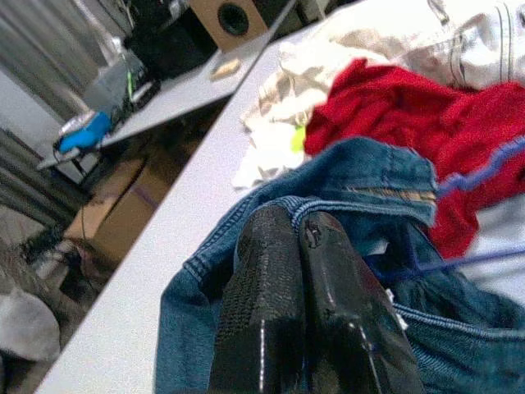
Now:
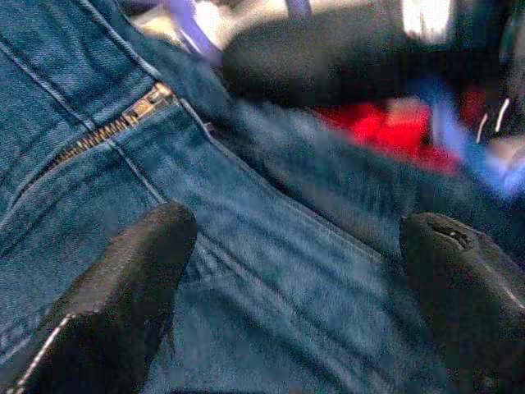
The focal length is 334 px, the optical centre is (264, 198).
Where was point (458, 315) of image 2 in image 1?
on the gripper
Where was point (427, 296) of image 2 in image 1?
on the gripper
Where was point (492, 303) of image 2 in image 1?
on the gripper
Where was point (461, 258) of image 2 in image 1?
on the gripper
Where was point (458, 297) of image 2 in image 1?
on the gripper
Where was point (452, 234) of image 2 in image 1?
on the gripper
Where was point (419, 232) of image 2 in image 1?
on the gripper
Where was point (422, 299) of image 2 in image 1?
on the gripper
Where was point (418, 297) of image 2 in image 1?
on the gripper
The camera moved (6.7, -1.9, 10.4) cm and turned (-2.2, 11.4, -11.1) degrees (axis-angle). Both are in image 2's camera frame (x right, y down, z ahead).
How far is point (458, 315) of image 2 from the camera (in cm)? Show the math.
Same point in image 1: it moves with the camera, so can't triangulate
Estimated depth ≈ 7.0 cm
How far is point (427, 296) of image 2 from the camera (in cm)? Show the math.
Same point in image 1: it moves with the camera, so can't triangulate
Estimated depth ≈ 8.4 cm
